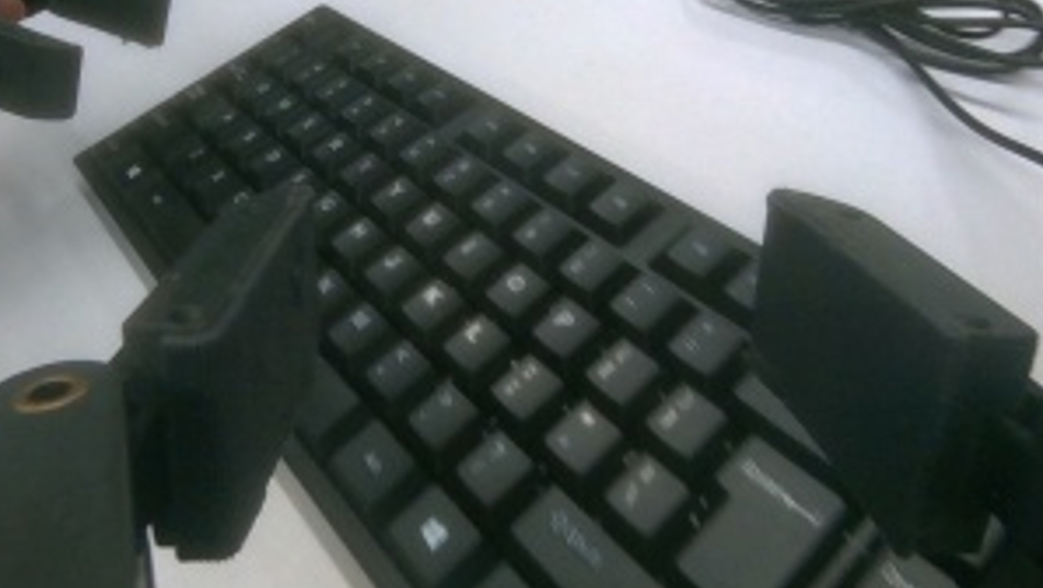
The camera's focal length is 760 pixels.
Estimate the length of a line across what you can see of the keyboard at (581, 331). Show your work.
Actual span ≈ 12.8 cm
Endpoints: (328, 521), (723, 225)
Span in the image = √((723 - 328)² + (521 - 225)²) = 494 px
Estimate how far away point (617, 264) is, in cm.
20.6
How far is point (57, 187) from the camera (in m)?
0.320
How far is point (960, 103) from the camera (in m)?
0.255
